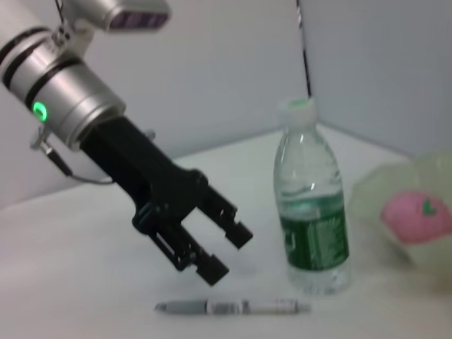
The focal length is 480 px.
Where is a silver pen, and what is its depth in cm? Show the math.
Location: (230, 307)
Endpoints: (155, 307), (310, 306)
Span in the image = √((310 − 155)² + (307 − 306)²) = 155 px
Physical span ≈ 14.9 cm
Depth = focal length × physical span / span in the image = 480 × 14.9 / 155 = 46.1 cm
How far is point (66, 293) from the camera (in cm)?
51.9
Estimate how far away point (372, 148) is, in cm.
78.1
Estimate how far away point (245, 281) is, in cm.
48.5
